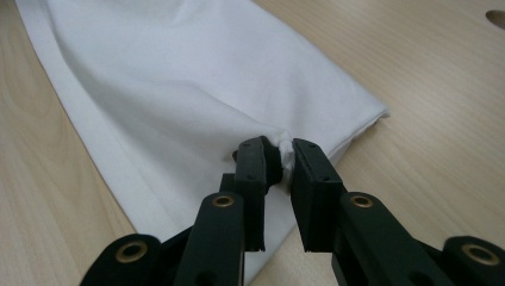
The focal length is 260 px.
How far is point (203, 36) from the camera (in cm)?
22.3
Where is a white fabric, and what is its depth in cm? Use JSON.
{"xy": [186, 76], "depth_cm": 19.8}
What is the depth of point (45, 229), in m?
0.14
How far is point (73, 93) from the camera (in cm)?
18.9
